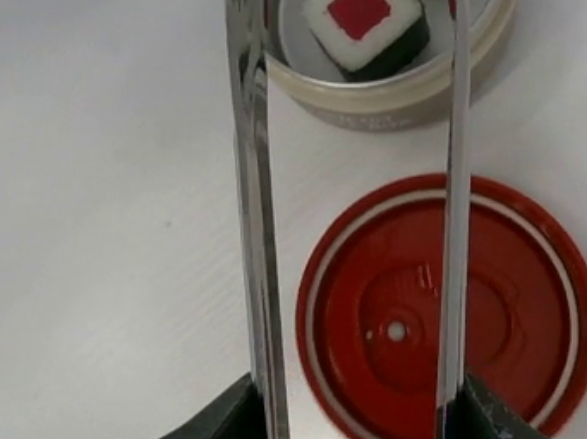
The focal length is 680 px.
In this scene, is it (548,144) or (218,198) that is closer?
(548,144)

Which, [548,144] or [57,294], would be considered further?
[57,294]

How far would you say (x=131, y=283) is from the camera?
1.068 ft

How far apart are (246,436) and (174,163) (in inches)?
8.90

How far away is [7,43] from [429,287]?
25.2 cm

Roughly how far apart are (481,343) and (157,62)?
20.4cm

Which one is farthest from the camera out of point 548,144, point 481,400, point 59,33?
point 59,33

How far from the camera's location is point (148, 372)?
315 mm

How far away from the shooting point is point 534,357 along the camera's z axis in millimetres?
251

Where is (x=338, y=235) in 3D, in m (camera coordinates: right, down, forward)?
(0.018, 0.007, 0.265)

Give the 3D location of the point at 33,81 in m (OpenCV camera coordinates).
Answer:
(-0.128, -0.068, 0.361)

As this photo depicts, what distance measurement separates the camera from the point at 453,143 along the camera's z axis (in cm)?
28.7

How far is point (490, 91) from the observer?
11.42 inches

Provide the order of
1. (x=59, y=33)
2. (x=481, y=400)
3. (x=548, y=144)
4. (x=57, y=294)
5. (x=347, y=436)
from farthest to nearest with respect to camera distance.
(x=59, y=33)
(x=57, y=294)
(x=548, y=144)
(x=347, y=436)
(x=481, y=400)

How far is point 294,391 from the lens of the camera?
0.29 m

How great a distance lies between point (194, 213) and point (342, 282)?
0.301ft

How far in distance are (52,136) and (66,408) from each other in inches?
5.26

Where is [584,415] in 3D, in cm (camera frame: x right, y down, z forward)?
(11.8, 7.9, 25.4)

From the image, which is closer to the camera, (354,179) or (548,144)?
(548,144)

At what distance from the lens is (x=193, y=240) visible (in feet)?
1.05

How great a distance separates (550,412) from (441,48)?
0.16 meters

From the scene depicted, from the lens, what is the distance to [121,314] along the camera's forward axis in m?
0.32

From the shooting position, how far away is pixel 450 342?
25.7 cm
